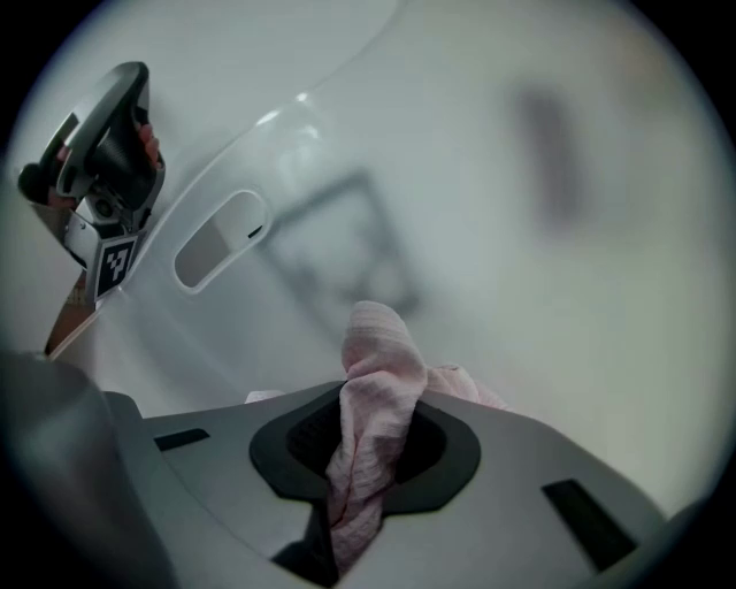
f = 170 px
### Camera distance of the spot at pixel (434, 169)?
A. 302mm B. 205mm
B

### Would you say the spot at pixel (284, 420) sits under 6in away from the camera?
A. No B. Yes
B

